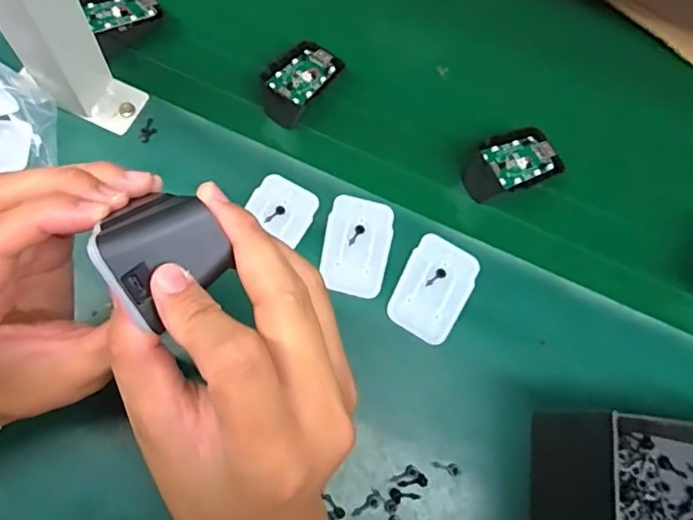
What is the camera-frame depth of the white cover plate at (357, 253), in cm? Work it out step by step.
Opposite edges: (366, 199), (345, 294)
True size across the line of sight ≈ 6.7 cm
Apparent size = √((366 - 345)² + (294 - 199)²) = 97 px
Focal length ≈ 560 px
Depth = focal length × true size / apparent size = 560 × 6.7 / 97 = 38.7 cm
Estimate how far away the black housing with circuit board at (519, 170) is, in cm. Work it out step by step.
Opposite edges: (461, 180), (554, 148)
True size across the line of sight ≈ 7.2 cm
Apparent size = √((554 - 461)² + (180 - 148)²) = 98 px
Depth = focal length × true size / apparent size = 560 × 7.2 / 98 = 41.1 cm
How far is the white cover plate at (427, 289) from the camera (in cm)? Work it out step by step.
Opposite edges: (456, 246), (408, 331)
True size across the line of sight ≈ 6.6 cm
Apparent size = √((456 - 408)² + (331 - 246)²) = 98 px
Depth = focal length × true size / apparent size = 560 × 6.6 / 98 = 37.7 cm
